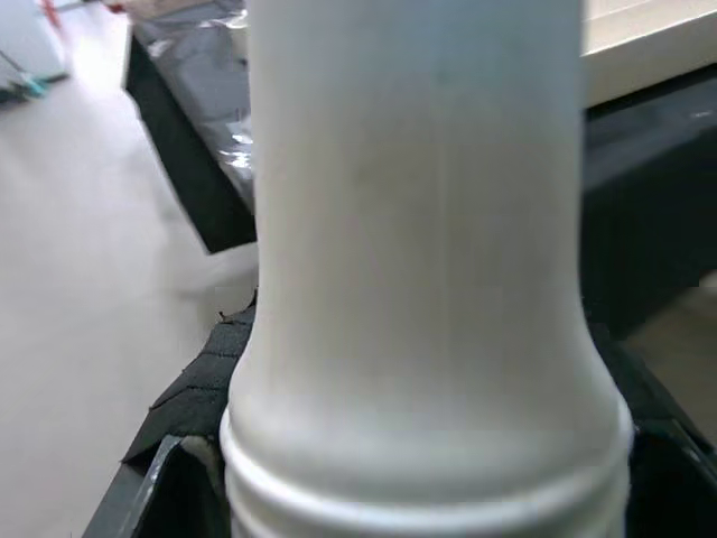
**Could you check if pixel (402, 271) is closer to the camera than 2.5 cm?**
No.

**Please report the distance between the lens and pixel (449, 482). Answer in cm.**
~5.3 cm.

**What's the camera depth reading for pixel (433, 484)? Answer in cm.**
~5.3 cm.

